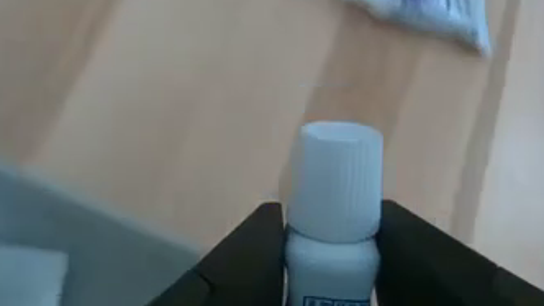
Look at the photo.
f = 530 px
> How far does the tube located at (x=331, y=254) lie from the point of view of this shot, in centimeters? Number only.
8.8
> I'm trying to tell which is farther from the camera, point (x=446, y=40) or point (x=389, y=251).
point (x=446, y=40)
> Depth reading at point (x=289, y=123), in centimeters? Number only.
22.5
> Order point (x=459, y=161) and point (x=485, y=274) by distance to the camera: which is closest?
point (x=485, y=274)
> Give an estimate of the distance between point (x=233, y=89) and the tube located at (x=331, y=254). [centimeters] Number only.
13.7
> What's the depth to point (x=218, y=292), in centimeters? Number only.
6.9
